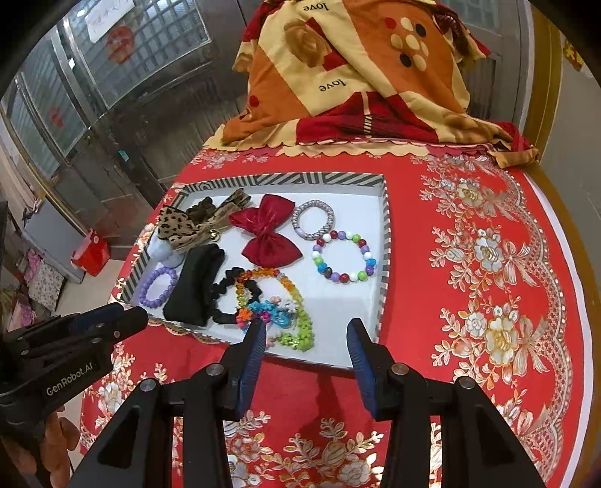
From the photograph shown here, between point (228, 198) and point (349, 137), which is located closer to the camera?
point (228, 198)

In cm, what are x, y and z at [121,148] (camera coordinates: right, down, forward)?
(-92.4, -59.9, 78.7)

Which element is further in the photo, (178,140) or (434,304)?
(178,140)

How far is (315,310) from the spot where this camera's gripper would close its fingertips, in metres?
0.098

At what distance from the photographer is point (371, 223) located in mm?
268

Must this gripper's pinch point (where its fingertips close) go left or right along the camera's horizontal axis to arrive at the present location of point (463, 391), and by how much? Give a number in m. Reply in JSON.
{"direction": "right", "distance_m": 0.056}

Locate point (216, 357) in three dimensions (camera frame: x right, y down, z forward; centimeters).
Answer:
(-9.1, 9.7, 22.1)

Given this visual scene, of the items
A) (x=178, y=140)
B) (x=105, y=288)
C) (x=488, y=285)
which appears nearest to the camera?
(x=488, y=285)

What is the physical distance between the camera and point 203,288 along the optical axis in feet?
0.808

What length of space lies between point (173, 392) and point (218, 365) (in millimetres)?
21

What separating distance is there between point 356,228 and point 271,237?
4.00 inches

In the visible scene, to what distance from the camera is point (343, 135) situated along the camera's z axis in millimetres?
382

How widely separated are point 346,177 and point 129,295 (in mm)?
345

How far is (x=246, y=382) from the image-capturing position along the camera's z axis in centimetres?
7.7

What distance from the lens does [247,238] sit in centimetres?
29.6

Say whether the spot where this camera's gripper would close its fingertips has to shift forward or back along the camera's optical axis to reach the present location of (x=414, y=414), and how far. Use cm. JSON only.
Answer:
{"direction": "back", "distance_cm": 7.6}

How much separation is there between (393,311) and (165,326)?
0.270m

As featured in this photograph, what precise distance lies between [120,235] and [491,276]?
2280mm

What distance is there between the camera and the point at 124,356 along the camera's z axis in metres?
0.240

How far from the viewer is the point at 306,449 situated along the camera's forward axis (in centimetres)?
15.9

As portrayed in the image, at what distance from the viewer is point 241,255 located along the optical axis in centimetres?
28.3

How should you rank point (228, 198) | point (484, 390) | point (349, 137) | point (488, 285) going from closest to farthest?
point (484, 390), point (488, 285), point (228, 198), point (349, 137)

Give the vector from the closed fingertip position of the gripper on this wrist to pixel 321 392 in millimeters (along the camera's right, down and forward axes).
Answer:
(16, 77, 57)

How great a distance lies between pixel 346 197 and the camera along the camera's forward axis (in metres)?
0.299

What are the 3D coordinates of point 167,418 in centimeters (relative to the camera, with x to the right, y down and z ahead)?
(-4.8, 5.4, 5.8)

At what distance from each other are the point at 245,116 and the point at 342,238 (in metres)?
0.459

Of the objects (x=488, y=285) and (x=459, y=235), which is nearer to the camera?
(x=488, y=285)
